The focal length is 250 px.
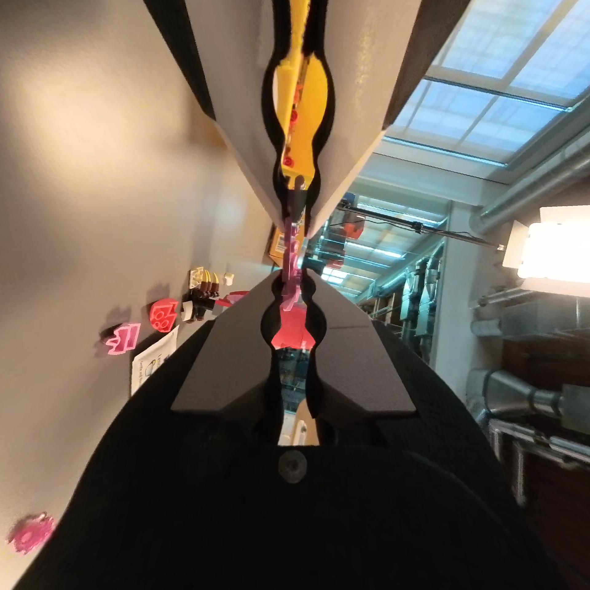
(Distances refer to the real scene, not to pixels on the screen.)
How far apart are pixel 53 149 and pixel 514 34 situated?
11.171 feet

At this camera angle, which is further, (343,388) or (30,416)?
(30,416)

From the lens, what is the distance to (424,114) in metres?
2.81

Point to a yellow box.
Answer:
[300,95]

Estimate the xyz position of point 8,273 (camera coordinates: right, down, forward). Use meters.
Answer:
(-0.096, -0.007, 0.083)

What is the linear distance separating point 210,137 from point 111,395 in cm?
18.5

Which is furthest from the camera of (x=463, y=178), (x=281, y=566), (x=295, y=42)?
(x=463, y=178)

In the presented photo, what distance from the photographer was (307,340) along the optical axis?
0.687ft

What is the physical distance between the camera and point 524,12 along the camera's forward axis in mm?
1899

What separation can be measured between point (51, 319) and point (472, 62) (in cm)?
348.1

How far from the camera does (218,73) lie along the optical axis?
80mm

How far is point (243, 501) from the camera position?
0.149ft

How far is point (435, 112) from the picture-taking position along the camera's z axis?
275.3 centimetres

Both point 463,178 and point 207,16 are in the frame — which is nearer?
point 207,16

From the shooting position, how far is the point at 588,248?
0.81m

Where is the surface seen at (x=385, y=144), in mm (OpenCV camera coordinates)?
(1168, -1947, 3205)

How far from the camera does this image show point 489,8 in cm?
191.6

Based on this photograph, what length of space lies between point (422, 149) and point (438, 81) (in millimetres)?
749
